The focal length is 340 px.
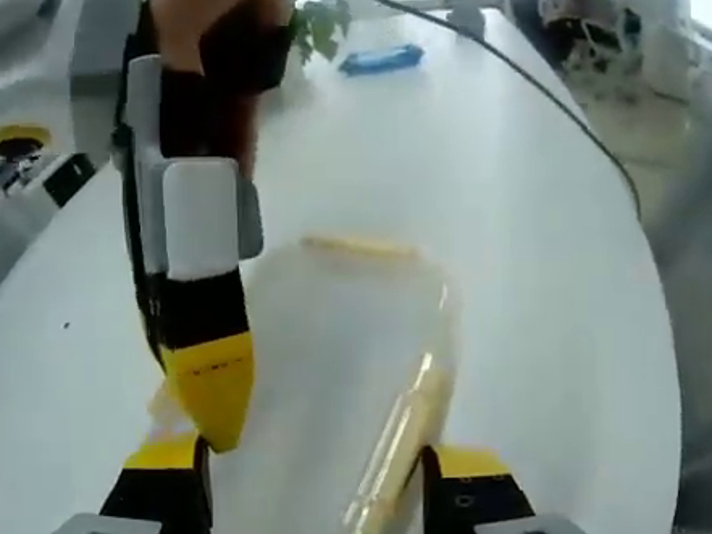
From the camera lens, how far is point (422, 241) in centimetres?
27.4

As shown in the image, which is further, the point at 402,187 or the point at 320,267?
the point at 402,187

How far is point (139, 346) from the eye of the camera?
271 millimetres

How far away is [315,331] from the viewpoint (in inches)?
9.39

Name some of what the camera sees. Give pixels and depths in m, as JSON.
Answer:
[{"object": "container", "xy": [328, 429], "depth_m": 0.186}]

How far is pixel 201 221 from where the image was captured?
3.65 inches

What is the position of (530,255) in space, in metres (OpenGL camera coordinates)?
(0.132, 0.010, -0.235)

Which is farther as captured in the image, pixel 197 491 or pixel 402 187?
pixel 402 187

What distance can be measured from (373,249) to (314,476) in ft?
0.585

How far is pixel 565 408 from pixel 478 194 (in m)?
0.201

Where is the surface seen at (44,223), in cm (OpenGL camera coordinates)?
(-92.4, 15.1, -70.5)

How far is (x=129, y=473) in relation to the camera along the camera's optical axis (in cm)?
6.6

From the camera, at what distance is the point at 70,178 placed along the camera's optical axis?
88.94 inches

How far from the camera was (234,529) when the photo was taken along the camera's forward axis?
0.485 ft

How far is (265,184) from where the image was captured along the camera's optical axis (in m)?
0.408

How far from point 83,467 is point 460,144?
50.6 centimetres

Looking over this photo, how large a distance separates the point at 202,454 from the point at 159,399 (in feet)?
0.594

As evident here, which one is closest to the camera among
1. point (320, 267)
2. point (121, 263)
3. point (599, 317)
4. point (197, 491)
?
point (197, 491)
